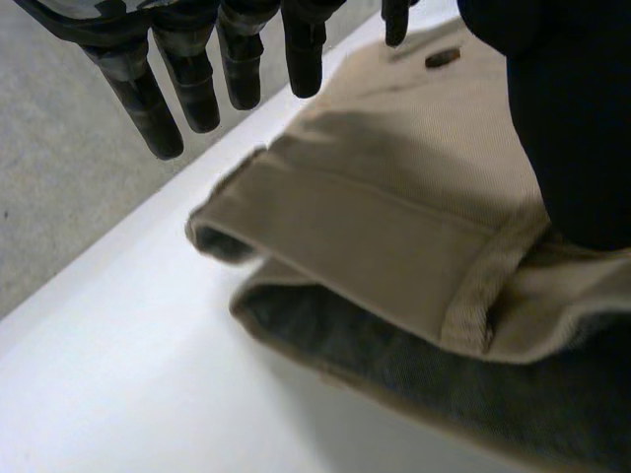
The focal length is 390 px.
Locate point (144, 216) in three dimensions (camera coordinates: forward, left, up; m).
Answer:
(0.515, 0.230, 0.031)

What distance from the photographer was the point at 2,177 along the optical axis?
49.6 cm

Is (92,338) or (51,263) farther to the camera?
(51,263)

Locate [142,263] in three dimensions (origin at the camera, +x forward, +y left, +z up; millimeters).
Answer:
(367, 166, -23)

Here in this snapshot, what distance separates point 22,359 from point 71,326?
6.1 cm

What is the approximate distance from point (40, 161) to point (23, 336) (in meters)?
0.243

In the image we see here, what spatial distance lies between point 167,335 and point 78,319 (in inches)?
6.23

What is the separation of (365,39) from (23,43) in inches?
18.63

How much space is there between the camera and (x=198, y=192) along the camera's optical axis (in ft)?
1.481

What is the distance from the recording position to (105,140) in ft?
1.806

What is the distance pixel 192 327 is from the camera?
240mm

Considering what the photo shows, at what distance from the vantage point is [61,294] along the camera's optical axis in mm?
447

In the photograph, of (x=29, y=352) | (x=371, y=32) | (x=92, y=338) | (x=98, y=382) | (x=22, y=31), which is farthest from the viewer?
(x=371, y=32)

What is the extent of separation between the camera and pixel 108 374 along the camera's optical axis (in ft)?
0.813

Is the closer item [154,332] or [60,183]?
[154,332]

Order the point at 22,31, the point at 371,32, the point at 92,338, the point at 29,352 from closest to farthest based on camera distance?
the point at 92,338 < the point at 29,352 < the point at 22,31 < the point at 371,32

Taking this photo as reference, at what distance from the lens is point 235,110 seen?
2.114 feet

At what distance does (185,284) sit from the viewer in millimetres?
285

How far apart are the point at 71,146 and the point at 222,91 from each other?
0.776 ft

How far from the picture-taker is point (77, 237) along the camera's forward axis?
556 millimetres

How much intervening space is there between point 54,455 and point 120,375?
0.163 ft

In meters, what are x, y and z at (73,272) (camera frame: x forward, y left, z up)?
(0.501, 0.317, -0.043)

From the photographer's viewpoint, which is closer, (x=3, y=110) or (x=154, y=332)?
(x=154, y=332)
